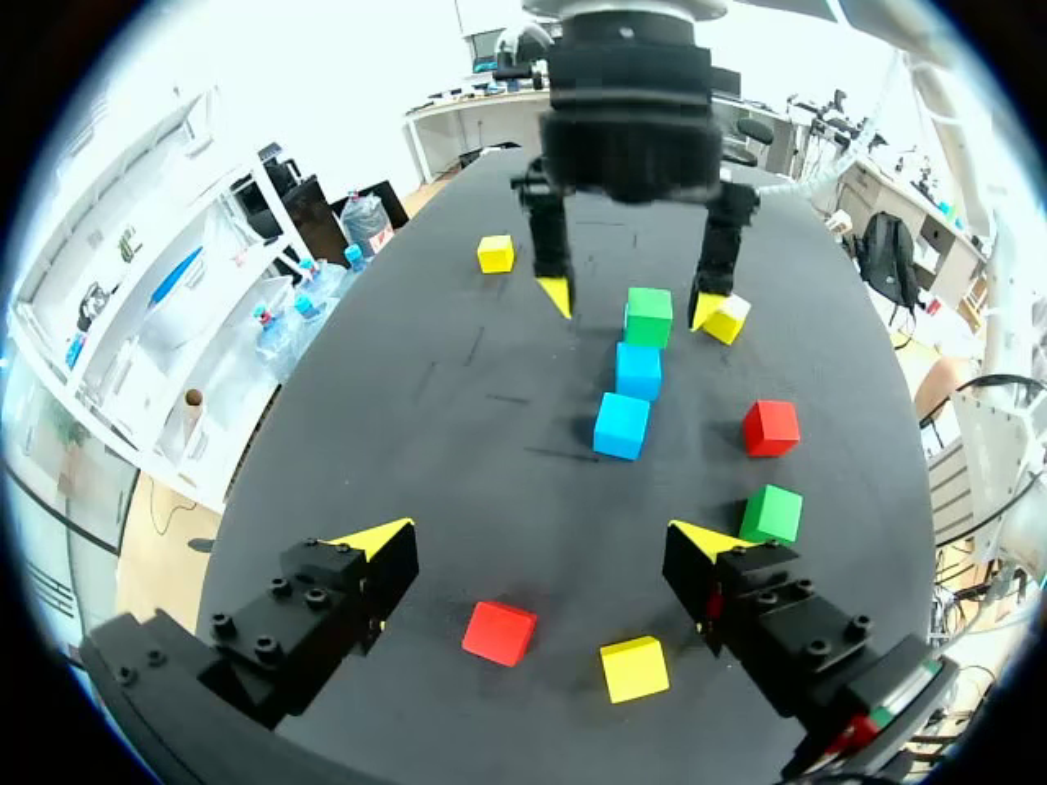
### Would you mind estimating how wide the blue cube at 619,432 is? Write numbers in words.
three centimetres

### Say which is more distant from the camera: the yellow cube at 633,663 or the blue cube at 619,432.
the blue cube

